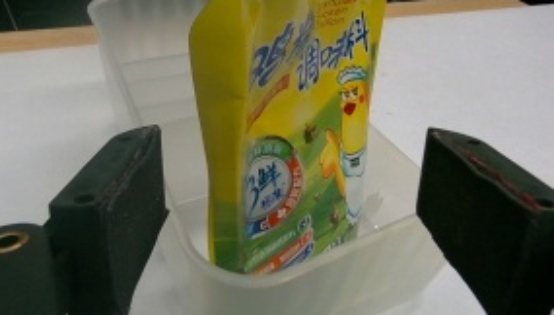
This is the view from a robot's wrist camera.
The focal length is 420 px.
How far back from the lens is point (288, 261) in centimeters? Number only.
18.6

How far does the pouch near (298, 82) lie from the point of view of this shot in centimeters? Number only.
17.0

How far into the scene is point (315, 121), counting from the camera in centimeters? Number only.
18.4

